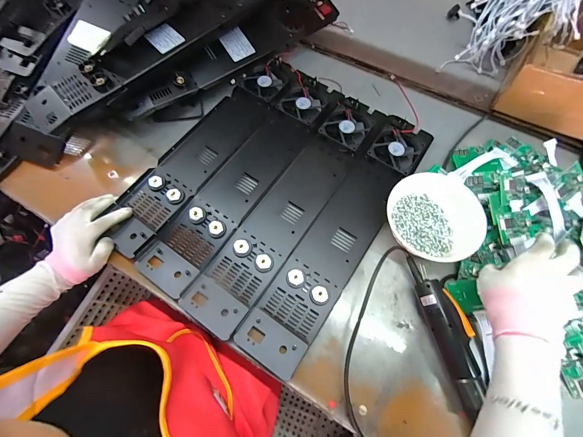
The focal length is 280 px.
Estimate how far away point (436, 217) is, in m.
0.423
